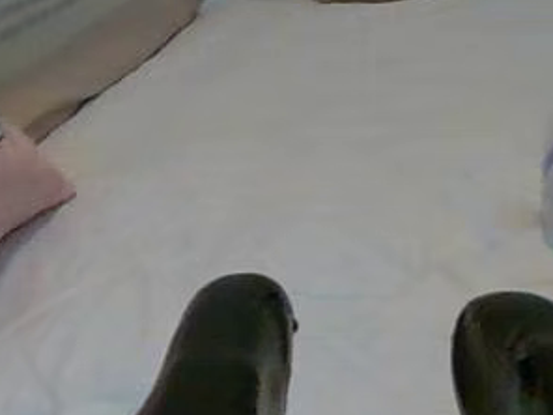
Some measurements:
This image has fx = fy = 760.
(1) is the point at (385, 128) closer than 50 cm to the camera
Return a boolean.
Solution: False
(2) What distance is the point at (368, 49) from the camera at?
Solution: The depth is 93.5 cm.
(3) More than 19 cm between the camera and the point at (439, 288)? Return a boolean.
Solution: True
(4) From this vantage point, how far off is the point at (133, 311)?
Solution: It's roughly 46.2 cm from the lens.
(5) Is the point at (359, 139) further away from the camera than the point at (490, 230)? Return a boolean.
Solution: True
